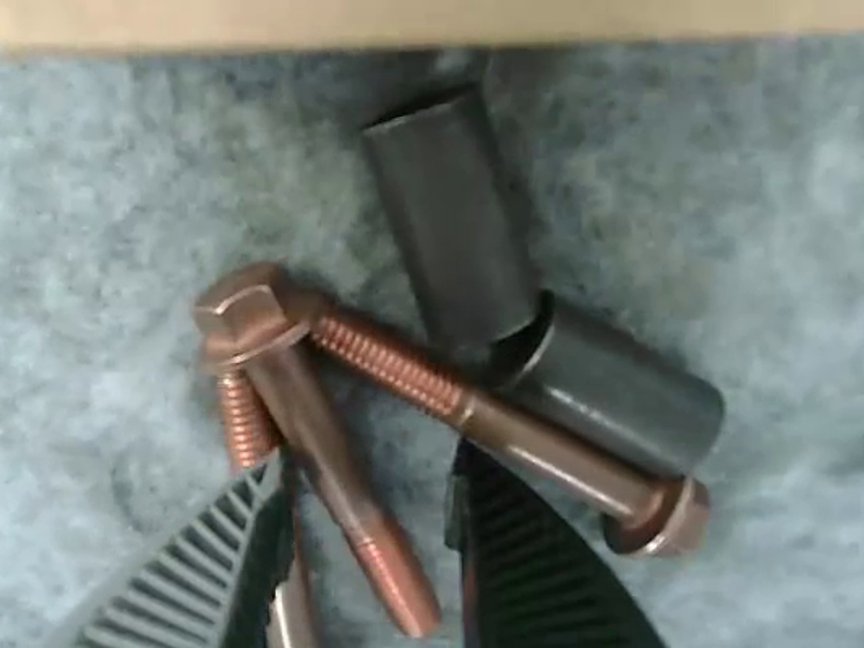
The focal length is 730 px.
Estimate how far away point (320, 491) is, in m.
0.13
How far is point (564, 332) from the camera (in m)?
0.11
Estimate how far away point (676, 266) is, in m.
0.12
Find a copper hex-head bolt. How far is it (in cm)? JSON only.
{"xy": [652, 517], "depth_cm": 12.4}
